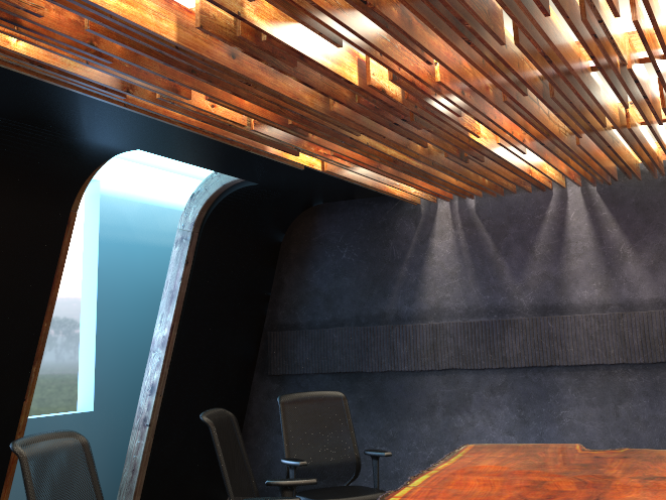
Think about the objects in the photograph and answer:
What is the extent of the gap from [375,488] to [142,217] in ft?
14.3

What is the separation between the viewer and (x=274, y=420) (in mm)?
9688

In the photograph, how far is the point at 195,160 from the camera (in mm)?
7098

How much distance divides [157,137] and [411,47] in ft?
8.73

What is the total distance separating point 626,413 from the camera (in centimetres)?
813

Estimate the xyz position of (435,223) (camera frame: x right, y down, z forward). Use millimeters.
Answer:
(1047, -275, 9052)

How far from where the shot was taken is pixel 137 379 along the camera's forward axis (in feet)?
30.8

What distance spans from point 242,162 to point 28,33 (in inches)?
137

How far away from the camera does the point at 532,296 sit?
8.57 metres

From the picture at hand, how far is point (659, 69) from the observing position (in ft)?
15.4

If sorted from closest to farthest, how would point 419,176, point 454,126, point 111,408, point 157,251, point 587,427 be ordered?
point 454,126, point 419,176, point 587,427, point 111,408, point 157,251

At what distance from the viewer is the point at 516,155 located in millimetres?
6803

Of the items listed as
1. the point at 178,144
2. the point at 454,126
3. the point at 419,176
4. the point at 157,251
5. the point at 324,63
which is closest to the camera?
the point at 324,63

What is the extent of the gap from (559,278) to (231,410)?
3.65m

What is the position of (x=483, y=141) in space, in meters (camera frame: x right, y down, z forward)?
(1.10, -0.79, 6.43)

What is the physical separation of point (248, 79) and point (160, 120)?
1.00 m

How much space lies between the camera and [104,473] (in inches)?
349

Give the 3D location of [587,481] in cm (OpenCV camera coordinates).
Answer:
(129, 115, 469)

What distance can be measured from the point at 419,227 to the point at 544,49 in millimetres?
4843

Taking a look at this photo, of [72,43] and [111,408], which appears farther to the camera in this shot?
[111,408]

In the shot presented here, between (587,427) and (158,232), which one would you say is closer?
(587,427)

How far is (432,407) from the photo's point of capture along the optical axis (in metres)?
8.93

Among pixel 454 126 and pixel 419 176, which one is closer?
pixel 454 126
